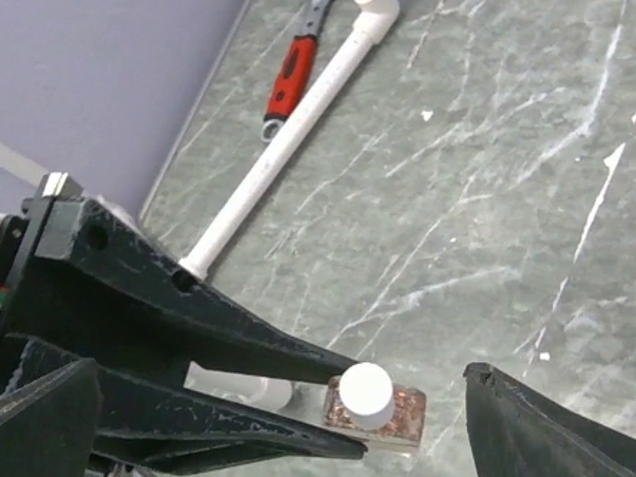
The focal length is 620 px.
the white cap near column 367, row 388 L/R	right
